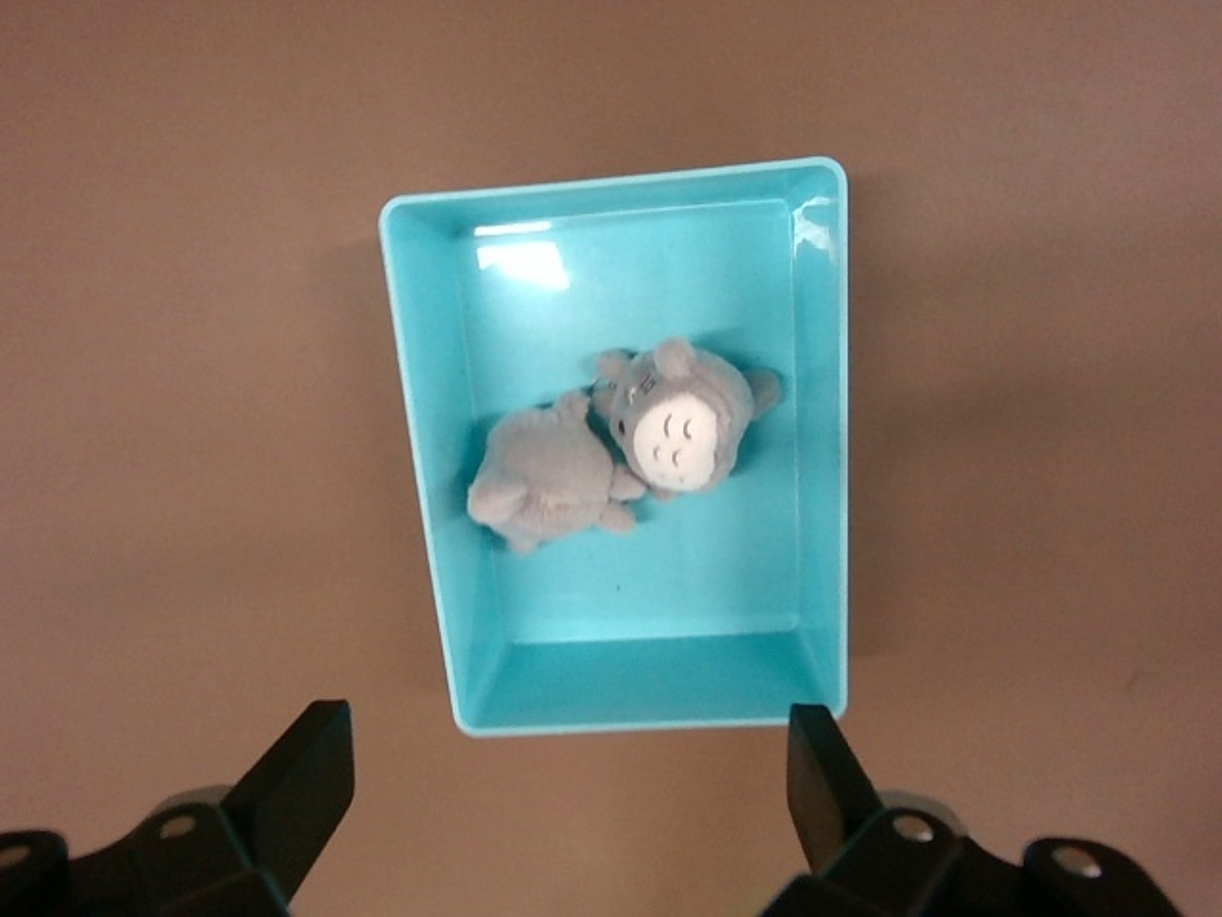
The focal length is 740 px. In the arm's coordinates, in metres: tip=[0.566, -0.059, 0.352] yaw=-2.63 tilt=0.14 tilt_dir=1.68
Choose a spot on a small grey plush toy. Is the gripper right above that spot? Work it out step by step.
Small grey plush toy: pixel (548, 482)
Where the gripper would land: (627, 459)
Error right in the image ≈ -0.047 m
Error up in the image ≈ -0.009 m
Image right, in the arm's axes = (cos(yaw), sin(yaw)) = (cos(-2.63), sin(-2.63)) = (-0.872, -0.490)
Image up, in the arm's axes = (-sin(yaw), cos(yaw)) = (0.490, -0.872)
Move = error right × image right + error up × image up = -0.047 × (-0.872, -0.490) + (-0.009) × (0.490, -0.872) = (0.037, 0.031) m
Goal = tip + move = (0.566, -0.059) + (0.037, 0.031) = (0.603, -0.028) m
Length of the move = √(0.037² + 0.031²) = 0.048 m
Lined up (within 0.02 m)? 0.048 ≥ 0.02, so no
